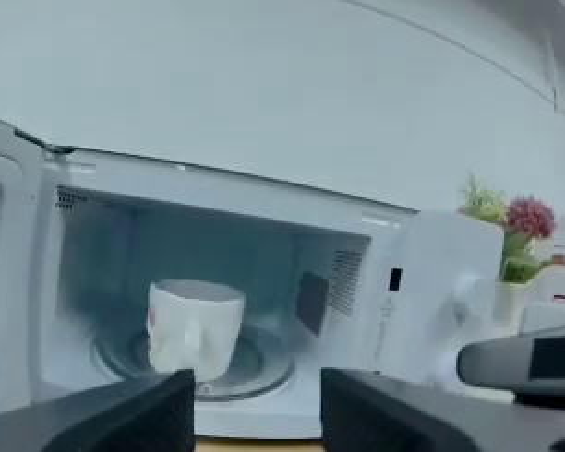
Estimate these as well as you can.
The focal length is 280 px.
In three-dimensional space, how far apart are the white cup seen at (194, 323) and the spot at pixel (187, 135), in cm? Roughly is fine.
94cm.

Please report the distance between the lens and the spot at pixel (187, 135). Use cm. Roughly is fine.
101cm.

Give the range difference of the spot at pixel (501, 185) relative to the white cup seen at (194, 323). Use cm. Roughly is fine.
108cm.

depth from camera for the spot at pixel (349, 63)
Use cm. Roughly is fine.
116cm.

